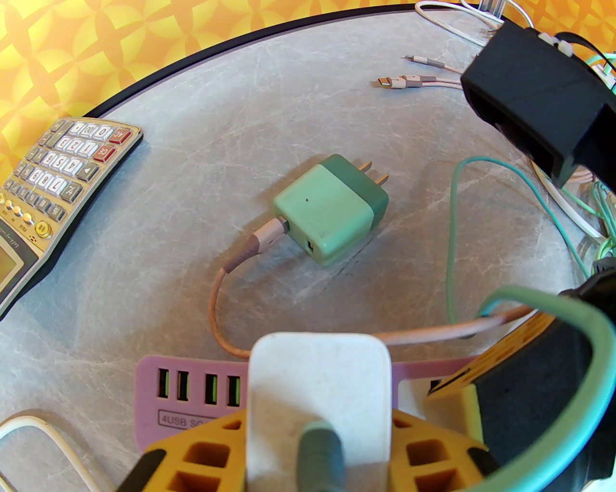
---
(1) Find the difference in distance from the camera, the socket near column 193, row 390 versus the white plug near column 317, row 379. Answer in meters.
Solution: 0.052 m
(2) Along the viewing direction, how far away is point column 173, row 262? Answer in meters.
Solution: 0.171 m
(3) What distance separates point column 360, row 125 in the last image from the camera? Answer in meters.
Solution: 0.211 m
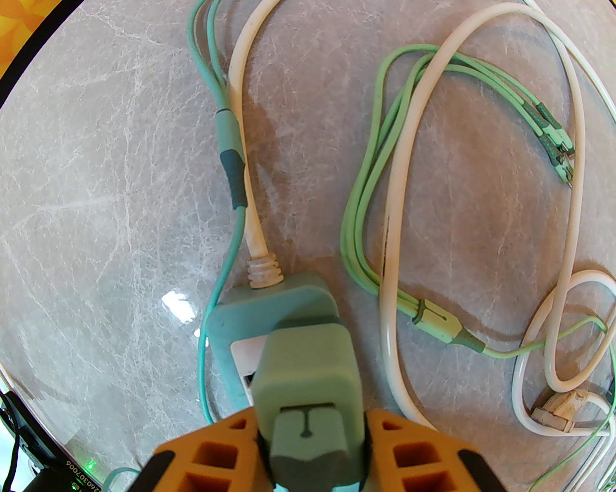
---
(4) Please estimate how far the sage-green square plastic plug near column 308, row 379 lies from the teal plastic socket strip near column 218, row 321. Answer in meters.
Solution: 0.055 m
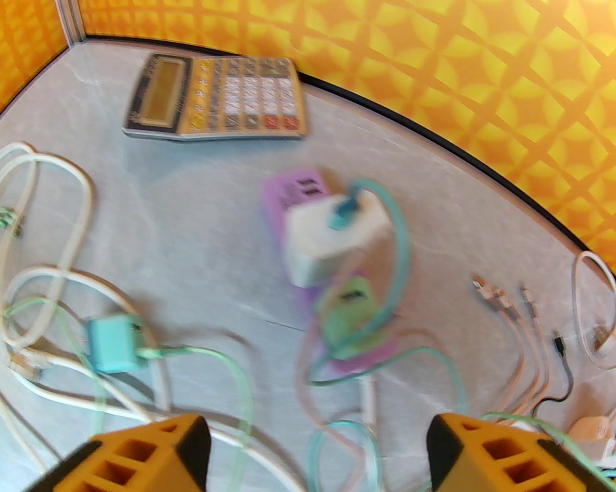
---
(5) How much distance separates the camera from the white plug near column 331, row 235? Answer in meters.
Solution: 0.176 m
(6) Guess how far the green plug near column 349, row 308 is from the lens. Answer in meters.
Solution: 0.175 m
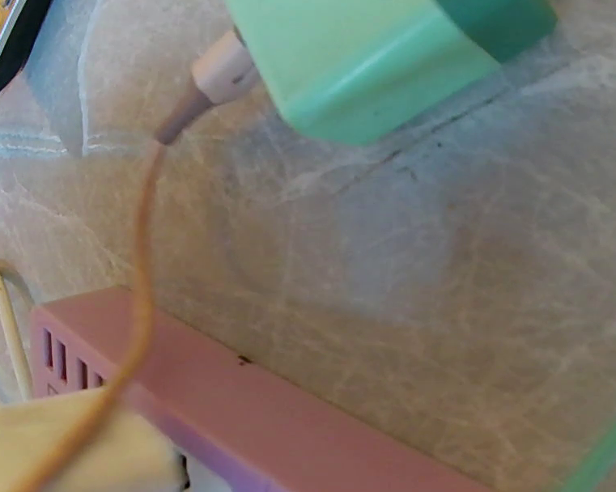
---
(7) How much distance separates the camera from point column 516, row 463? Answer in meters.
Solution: 0.093 m
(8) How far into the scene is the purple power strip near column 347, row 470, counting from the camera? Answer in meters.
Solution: 0.094 m
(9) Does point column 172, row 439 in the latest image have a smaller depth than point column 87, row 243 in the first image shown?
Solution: Yep
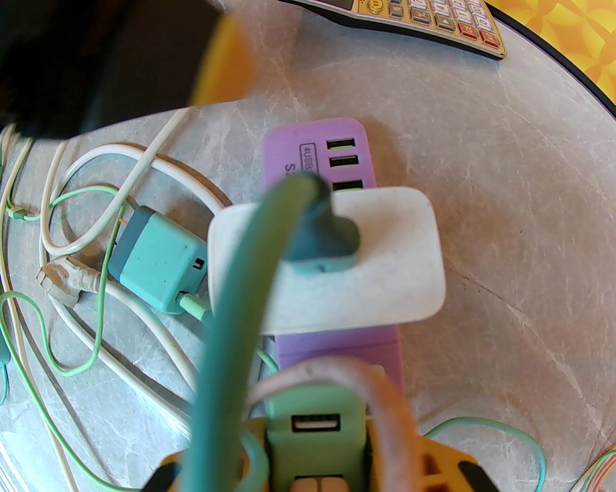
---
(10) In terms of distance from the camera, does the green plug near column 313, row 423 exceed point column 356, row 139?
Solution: Nope
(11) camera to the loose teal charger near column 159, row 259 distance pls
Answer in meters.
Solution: 0.144 m
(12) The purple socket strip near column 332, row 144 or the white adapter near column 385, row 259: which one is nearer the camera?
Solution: The white adapter
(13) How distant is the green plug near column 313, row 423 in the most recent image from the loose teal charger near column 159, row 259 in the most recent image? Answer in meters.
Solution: 0.109 m
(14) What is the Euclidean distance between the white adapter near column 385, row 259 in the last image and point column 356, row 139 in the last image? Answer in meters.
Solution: 0.088 m
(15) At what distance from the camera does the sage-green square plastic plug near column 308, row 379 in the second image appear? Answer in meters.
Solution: 0.068 m
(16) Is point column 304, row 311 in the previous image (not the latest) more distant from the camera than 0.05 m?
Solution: Yep
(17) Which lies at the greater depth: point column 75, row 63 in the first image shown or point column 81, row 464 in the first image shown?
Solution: Point column 75, row 63 in the first image shown
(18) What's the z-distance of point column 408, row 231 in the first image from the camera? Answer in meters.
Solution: 0.178 m
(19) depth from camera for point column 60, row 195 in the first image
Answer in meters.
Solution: 0.166 m
